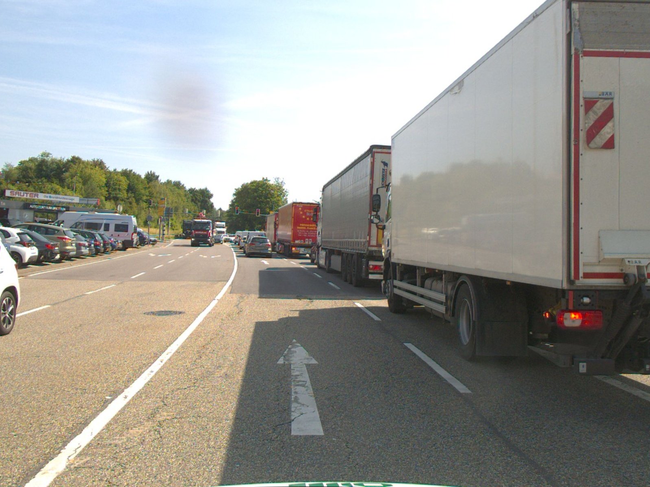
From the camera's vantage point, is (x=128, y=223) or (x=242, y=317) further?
(x=128, y=223)

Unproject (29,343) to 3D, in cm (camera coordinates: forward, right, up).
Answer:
(926, -423, -136)

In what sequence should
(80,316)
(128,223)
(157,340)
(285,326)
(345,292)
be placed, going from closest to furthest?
(157,340)
(285,326)
(80,316)
(345,292)
(128,223)

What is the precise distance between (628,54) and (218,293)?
13584 mm

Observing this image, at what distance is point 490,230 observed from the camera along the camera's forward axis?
7.74 m

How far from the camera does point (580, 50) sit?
5.60 metres

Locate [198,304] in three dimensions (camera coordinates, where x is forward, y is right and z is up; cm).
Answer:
(1479, -287, -132)

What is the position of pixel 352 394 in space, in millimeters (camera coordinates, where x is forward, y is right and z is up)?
(6583, 271, -1438)

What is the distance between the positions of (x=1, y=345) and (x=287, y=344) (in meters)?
4.02

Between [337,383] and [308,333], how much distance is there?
361 centimetres

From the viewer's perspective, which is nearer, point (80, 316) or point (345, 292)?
point (80, 316)

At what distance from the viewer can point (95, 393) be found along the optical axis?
20.7 ft

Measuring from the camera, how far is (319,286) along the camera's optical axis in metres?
20.9

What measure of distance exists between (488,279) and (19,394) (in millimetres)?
5576

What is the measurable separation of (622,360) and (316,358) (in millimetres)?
3692

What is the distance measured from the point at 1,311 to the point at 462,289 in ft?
22.0

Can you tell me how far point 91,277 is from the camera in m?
23.0

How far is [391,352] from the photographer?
29.8 ft

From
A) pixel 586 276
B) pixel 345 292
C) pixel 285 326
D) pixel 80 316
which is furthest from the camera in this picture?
pixel 345 292

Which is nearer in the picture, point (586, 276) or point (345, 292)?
point (586, 276)

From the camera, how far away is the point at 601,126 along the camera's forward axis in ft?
18.5

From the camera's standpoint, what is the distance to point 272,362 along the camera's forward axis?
323 inches

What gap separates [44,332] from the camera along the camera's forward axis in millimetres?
10285
